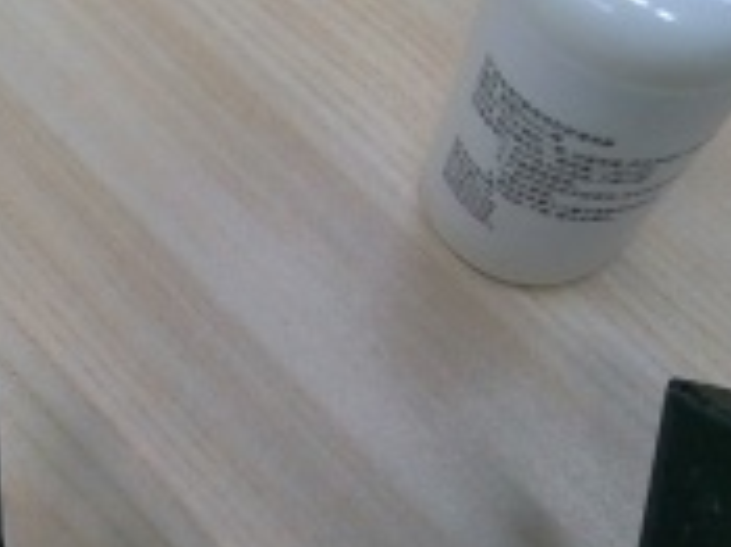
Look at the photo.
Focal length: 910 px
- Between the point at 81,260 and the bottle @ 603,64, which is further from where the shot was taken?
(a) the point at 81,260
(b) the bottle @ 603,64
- a
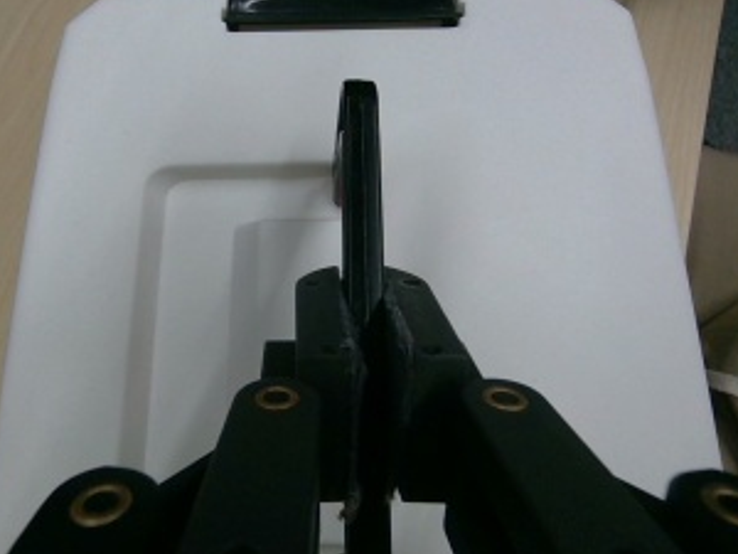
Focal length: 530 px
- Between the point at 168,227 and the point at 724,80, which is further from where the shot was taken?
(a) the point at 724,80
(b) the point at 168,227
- a
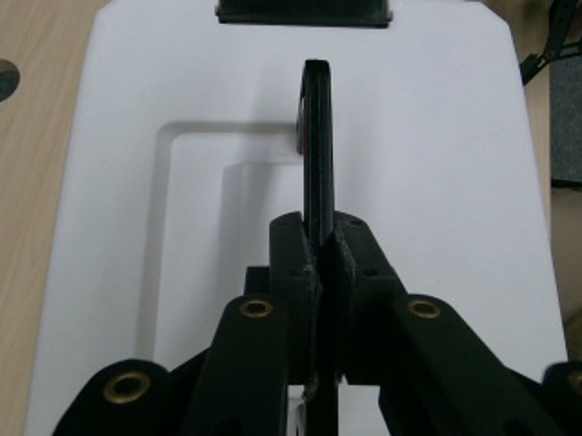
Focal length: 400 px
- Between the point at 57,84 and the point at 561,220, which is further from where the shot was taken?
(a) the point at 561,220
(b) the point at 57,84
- a
